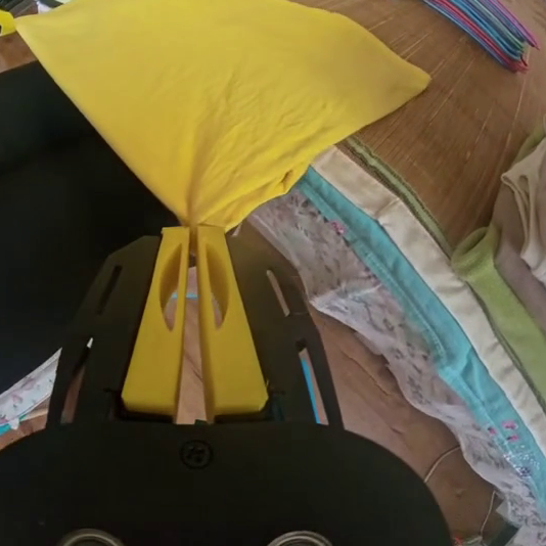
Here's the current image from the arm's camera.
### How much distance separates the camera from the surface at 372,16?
Roughly 42.1cm.

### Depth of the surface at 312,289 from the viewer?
Roughly 60.4cm.

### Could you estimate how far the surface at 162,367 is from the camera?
Roughly 6.6cm.

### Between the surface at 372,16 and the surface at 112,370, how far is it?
Roughly 68.1cm.

